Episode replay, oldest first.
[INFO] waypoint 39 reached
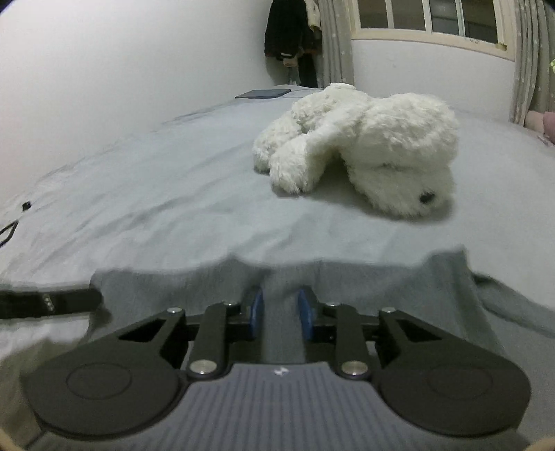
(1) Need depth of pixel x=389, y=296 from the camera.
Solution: 13.6 cm
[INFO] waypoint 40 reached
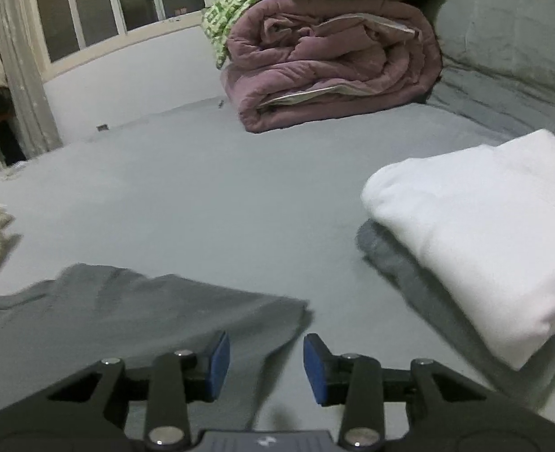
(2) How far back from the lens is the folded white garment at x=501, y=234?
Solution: 16.6 cm
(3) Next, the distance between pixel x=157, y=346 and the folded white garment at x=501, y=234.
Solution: 25.2 cm
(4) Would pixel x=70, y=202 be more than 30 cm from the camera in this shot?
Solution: yes
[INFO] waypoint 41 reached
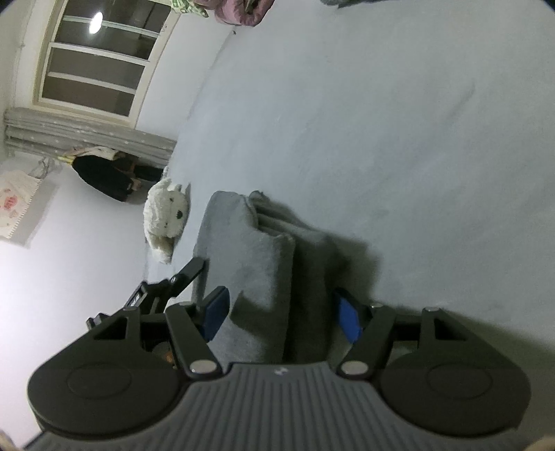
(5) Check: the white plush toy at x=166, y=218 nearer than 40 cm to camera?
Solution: no
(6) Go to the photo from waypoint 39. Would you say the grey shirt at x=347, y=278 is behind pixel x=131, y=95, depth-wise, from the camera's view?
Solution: no
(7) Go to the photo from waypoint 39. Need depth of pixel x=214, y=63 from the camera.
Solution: 151.2 cm
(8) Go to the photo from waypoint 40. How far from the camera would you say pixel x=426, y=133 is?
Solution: 52.8 cm
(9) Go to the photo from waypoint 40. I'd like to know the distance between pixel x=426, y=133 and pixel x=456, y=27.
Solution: 32.6 cm
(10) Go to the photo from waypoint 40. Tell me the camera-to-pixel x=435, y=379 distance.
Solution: 7.6 cm
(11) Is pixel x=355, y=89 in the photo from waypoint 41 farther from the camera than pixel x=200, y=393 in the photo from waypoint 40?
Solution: yes
